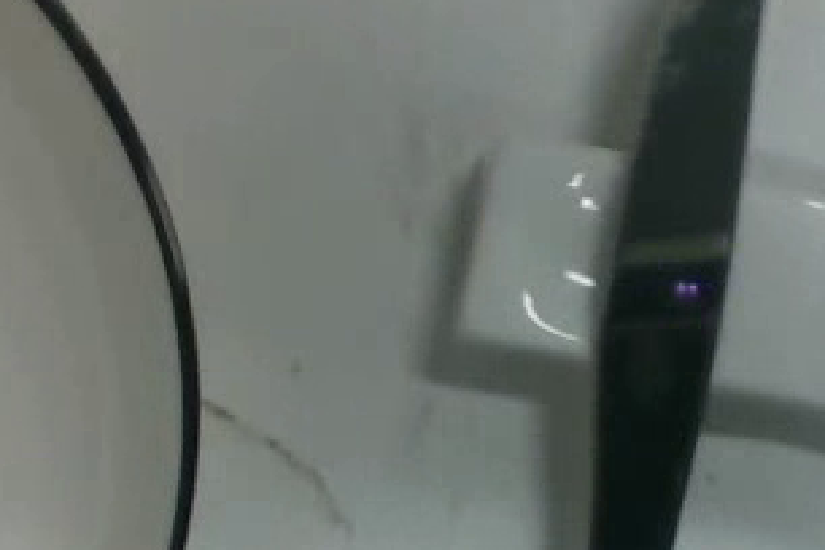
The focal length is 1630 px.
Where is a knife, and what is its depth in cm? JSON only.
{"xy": [643, 475], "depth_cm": 24.2}
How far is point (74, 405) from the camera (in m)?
0.246
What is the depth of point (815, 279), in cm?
23.9
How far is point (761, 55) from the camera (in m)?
0.248
